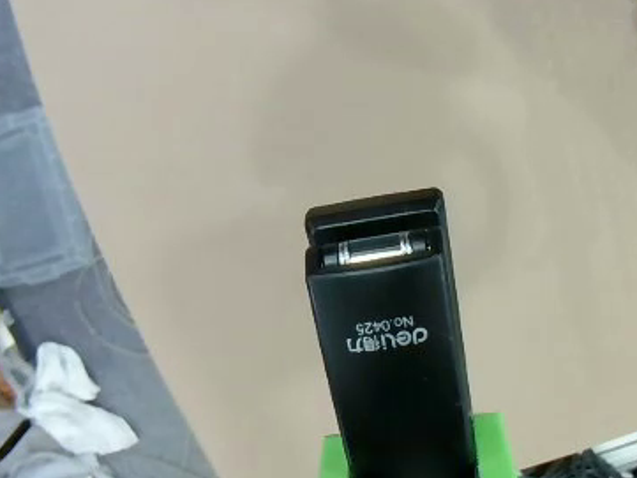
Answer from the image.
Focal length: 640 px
| direct distance the point at (x=415, y=179)–the black stapler at (x=394, y=380) (metres) | 0.337 |
| direct distance the point at (x=39, y=18)–the point at (x=133, y=18) (metres) | 0.071 |
| direct distance the point at (x=29, y=272)–the point at (x=106, y=401) (metres) | 0.404 |
| direct distance the point at (x=562, y=64)–the point at (x=94, y=306) (metres) | 1.307 |
